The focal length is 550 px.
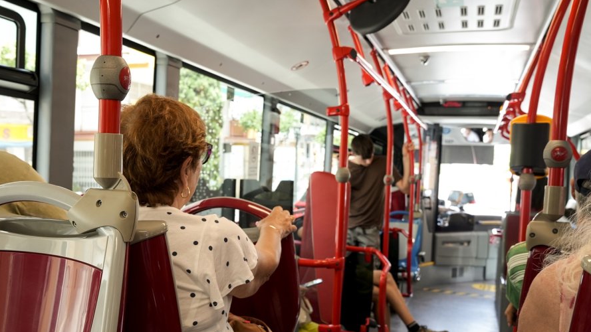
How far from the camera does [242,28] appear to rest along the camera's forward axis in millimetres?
3291

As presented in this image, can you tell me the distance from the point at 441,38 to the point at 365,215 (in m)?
1.66

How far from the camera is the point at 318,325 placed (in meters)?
2.93

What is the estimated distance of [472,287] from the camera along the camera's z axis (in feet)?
25.3

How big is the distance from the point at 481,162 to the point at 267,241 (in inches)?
303

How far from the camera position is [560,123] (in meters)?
1.57

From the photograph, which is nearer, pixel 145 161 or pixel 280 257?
pixel 145 161

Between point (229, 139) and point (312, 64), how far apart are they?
1.18 meters

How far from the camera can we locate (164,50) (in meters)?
2.94

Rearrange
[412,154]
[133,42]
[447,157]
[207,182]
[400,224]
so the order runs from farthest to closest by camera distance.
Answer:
[447,157]
[400,224]
[412,154]
[207,182]
[133,42]

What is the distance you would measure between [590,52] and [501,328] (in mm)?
2366

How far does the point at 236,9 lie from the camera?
305cm

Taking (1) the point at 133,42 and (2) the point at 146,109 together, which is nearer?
(2) the point at 146,109

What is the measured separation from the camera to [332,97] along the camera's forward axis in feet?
12.0

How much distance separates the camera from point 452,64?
17.8 ft

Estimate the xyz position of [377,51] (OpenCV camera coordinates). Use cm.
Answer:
(69, -96, 473)

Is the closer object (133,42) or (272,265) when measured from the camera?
(272,265)

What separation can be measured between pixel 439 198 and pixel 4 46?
7.17 meters

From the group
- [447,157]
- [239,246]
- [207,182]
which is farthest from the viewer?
[447,157]

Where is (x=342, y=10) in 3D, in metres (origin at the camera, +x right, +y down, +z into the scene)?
(0.23, -0.76, 2.73)

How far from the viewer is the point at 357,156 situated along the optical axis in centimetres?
512

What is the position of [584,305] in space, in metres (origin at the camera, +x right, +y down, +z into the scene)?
(0.40, 0.19, 0.79)

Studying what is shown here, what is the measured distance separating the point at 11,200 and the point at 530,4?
3.48m
